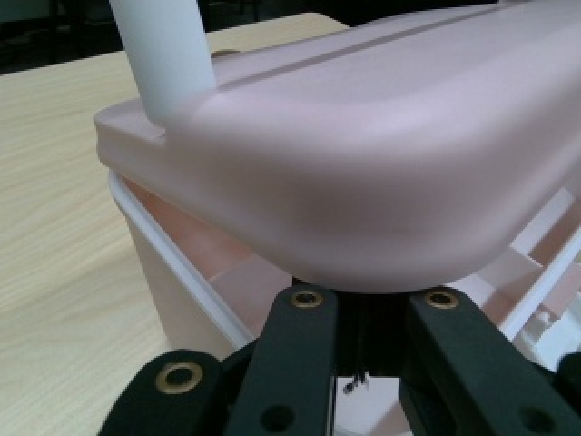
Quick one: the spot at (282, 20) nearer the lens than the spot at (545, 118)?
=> No.
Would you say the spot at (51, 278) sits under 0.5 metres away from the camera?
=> Yes.
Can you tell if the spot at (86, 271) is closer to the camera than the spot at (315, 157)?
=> No.
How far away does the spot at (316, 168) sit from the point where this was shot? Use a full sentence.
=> The spot at (316, 168) has a depth from the camera of 0.068 metres.
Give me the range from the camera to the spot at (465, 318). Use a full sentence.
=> The range from the camera to the spot at (465, 318) is 0.066 metres.
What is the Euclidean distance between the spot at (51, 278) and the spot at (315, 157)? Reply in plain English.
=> Straight-line distance, the spot at (51, 278) to the spot at (315, 157): 0.271 metres.
